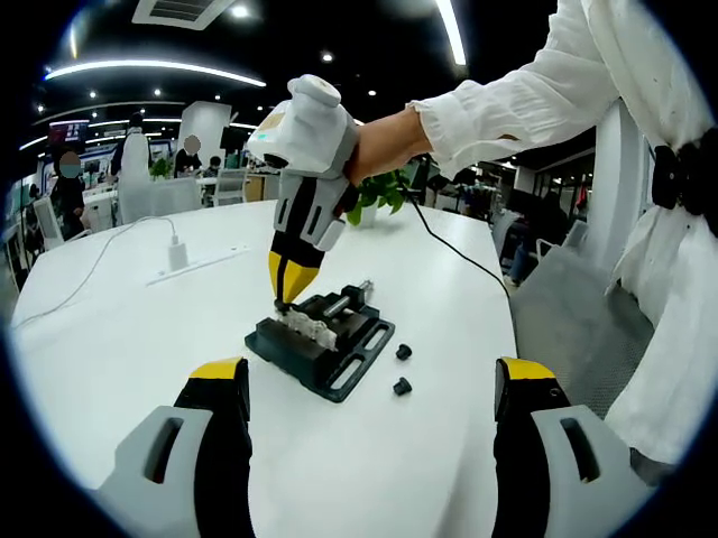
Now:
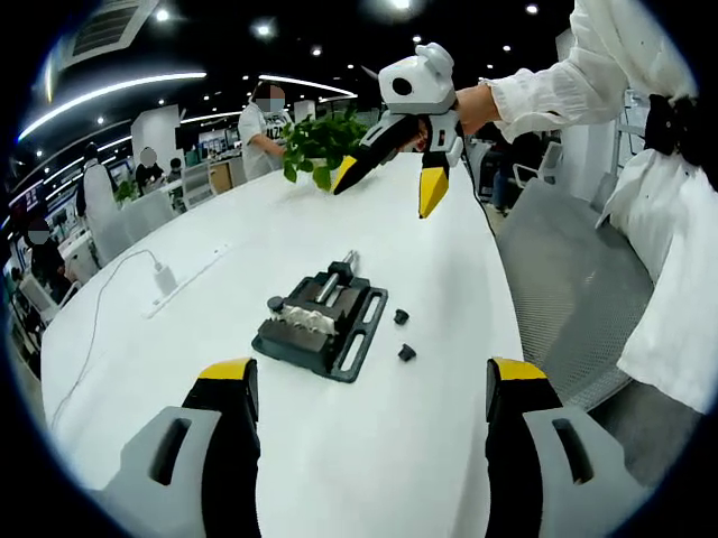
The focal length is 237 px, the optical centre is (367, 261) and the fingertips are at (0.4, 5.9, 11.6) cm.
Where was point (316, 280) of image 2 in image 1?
[327, 299]
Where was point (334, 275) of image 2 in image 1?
[346, 297]
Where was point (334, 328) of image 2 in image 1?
[335, 344]
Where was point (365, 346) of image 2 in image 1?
[360, 371]
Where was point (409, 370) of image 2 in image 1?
[402, 403]
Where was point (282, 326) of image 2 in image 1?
[282, 329]
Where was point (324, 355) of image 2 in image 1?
[317, 368]
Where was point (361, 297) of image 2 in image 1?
[368, 325]
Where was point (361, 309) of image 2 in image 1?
[365, 336]
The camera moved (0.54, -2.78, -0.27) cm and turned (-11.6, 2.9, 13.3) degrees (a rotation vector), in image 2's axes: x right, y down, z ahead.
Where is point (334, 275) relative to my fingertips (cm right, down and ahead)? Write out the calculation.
Same point in image 1: (346, 297)
Lens distortion: small
Without the rotation = (346, 297) rotated by (11.6, -2.9, -13.3) degrees = (338, 254)
Disparity in y = 254 − 275 = -21 px
Pixels from centre = 254 − 261 = -7 px
Depth = (focal length × move down − pixels from centre × move ahead) ÷ disparity = (237 × (-2.78) − (-7) × (-0.27)) ÷ (-21) = (-658.86 − 1.89) ÷ (-21) = -660.75 ÷ (-21) = 31.5 cm
Right of the camera = (x − centre x) × depth ÷ focal length = (334 − 367) × 31.5 ÷ 237 = -4.4 cm
Down from the camera = (y − centre y) × depth ÷ focal length = (275 − 261) × 31.5 ÷ 237 = 1.9 cm
From the fingertips = (right, down, depth) − fingertips = (-4.4, 1.9, 31.5) − (0.4, 5.9, 11.6) = (-4.8, -4.0, 19.9) cm
If I closed now, would that point be between the fingertips? no
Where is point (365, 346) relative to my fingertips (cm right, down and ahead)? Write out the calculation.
Same point in image 1: (360, 371)
Lens distortion: too large to triangulate
Depth by eye ≈ 25.5 cm
Right of the camera ≈ -0.2 cm
Down from the camera ≈ 9.6 cm
From the fingertips = (right, down, depth) − fingertips = (-0.2, 9.6, 25.5) − (0.4, 5.9, 11.6) = (-0.6, 3.7, 13.9) cm
If I closed now, would that point be between the fingertips? no
